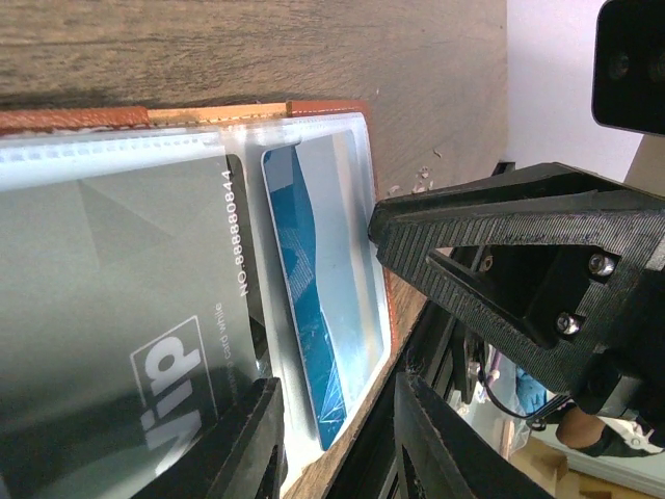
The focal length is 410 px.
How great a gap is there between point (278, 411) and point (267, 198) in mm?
49

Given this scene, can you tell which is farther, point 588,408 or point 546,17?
point 546,17

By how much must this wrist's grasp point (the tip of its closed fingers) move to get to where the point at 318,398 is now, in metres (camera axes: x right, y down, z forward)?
(-0.006, 0.006, 0.017)

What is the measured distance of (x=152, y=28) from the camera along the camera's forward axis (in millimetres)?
76

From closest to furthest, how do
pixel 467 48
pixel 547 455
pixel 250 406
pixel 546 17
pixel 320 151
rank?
pixel 250 406, pixel 320 151, pixel 467 48, pixel 546 17, pixel 547 455

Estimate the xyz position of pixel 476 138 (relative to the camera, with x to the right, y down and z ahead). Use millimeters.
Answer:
(122, -100, 354)

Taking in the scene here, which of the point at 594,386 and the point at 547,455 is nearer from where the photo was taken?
the point at 594,386

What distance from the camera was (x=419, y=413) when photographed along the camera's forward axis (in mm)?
73

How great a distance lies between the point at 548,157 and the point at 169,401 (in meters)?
0.632

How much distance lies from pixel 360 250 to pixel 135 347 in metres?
0.083

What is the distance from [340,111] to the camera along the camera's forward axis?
13.3 centimetres

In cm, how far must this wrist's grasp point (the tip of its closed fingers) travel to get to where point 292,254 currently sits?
3.7

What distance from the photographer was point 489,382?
1.381ft

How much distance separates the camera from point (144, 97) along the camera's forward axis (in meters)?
0.076

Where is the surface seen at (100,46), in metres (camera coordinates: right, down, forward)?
(-0.040, -0.035, 0.068)

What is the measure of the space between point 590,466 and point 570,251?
373.2cm

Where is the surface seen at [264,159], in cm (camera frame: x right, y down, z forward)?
(-1.6, -2.1, 9.1)

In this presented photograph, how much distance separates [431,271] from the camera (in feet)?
0.425

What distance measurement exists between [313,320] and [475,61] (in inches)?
12.16

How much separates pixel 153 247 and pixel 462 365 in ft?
0.903

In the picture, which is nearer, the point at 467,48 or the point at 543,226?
the point at 543,226

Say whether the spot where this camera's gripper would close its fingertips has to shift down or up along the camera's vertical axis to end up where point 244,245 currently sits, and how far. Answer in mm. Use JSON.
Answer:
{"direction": "up", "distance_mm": 36}

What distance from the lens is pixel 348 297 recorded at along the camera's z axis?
0.423 ft

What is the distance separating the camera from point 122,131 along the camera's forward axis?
0.066m

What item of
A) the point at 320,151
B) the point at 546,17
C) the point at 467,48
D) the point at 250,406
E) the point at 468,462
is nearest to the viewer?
the point at 468,462

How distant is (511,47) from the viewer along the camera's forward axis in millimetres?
530

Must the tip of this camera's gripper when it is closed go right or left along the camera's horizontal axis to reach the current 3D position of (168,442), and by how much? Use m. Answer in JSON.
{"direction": "left", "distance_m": 0.030}
